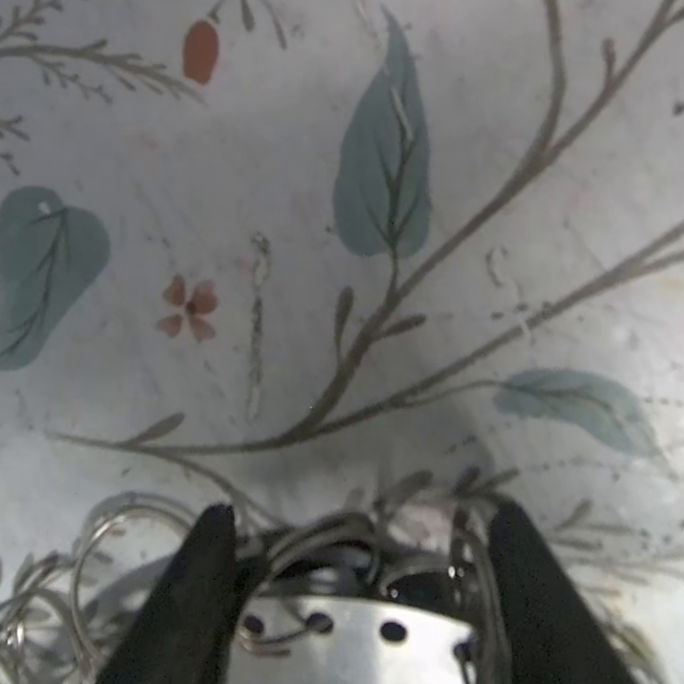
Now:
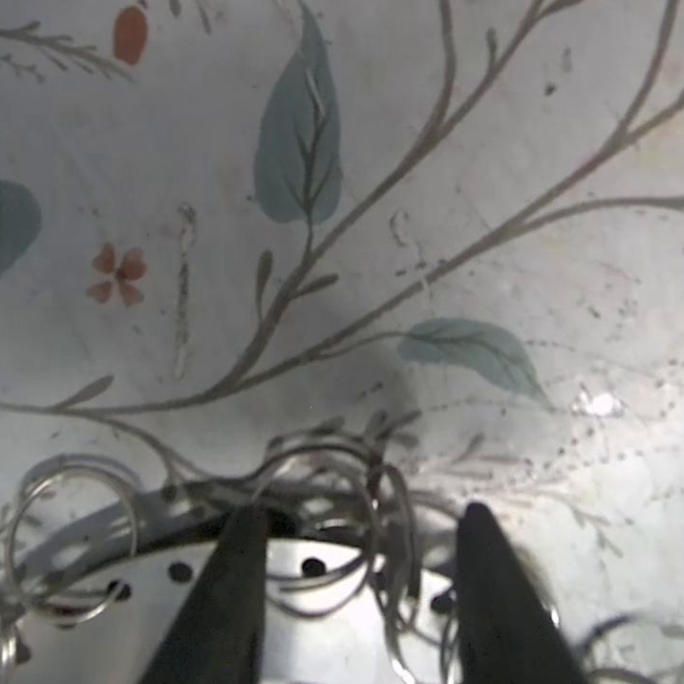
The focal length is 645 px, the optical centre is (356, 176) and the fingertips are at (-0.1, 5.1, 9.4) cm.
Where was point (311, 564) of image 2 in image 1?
[391, 628]
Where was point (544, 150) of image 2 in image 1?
[670, 179]
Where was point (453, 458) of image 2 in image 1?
[555, 524]
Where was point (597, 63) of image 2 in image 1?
out of view
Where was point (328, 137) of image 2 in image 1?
[415, 162]
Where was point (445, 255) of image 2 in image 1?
[549, 297]
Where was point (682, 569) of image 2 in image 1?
out of view
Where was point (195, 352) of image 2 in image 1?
[269, 393]
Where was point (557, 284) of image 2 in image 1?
[683, 333]
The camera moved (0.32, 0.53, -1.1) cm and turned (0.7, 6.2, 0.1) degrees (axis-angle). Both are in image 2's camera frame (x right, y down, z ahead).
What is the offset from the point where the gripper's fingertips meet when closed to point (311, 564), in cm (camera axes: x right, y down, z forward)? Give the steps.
Match in image 1: (391, 628)
Lens distortion: small
With the camera's turn undone = (391, 628) rotated by (-0.7, -6.2, -0.1) degrees = (322, 640)
Disparity in y = 640 - 564 = 76 px
Pixels from centre = 640 - 176 = 464 px
Depth = (focal length × move down - pixels from centre × move ahead) / disparity = (645 × 0.53 - 464 × (-1.1)) / 76 = (341.85 - (-510.4)) / 76 = 852.25 / 76 = 11.2 cm
Right of the camera ≈ -0.8 cm
Down from the camera ≈ 6.3 cm
From the fingertips = (right, down, depth) - fingertips = (-0.8, 6.3, 11.2) - (-0.1, 5.1, 9.4) = (-0.7, 1.2, 1.8) cm
If I closed now, would that point be between the fingertips? no
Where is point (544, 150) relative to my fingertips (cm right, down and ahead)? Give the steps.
Match in image 1: (670, 179)
Lens distortion: small
With the camera's turn undone = (670, 179) rotated by (-0.7, -6.2, -0.1) degrees = (588, 186)
Disparity in x = 588 - 544 = 44 px
Pixels from centre = 588 - 356 = 232 px
Depth = (focal length × move right - pixels from centre × move ahead) / disparity = (645 × 0.32 - 232 × (-1.1)) / 44 = (206.4 - (-255.2)) / 44 = 461.6 / 44 = 10.5 cm
Right of the camera = (x - centre x) × depth / focal length = (544 - 356) × 10.5 / 645 = 3.1 cm
Down from the camera = (y - centre y) × depth / focal length = (150 - 176) × 10.5 / 645 = -0.4 cm
From the fingertips = (right, down, depth) - fingertips = (3.1, -0.4, 10.5) - (-0.1, 5.1, 9.4) = (3.2, -5.5, 1.1) cm
If I closed now, would that point be between the fingertips? no
